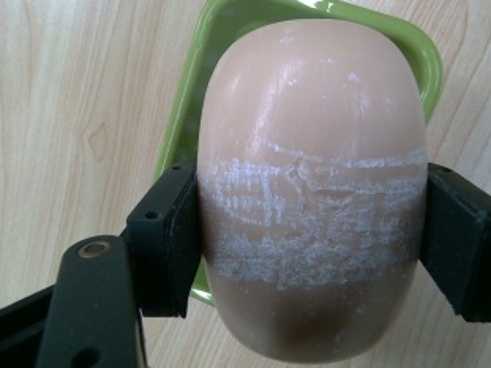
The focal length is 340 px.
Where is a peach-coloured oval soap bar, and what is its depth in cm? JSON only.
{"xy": [311, 157], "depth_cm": 6.3}
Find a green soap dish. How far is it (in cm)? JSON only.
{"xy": [240, 10], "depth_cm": 12.4}
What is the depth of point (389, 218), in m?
0.069
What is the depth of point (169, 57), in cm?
16.7
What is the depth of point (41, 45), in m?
0.179
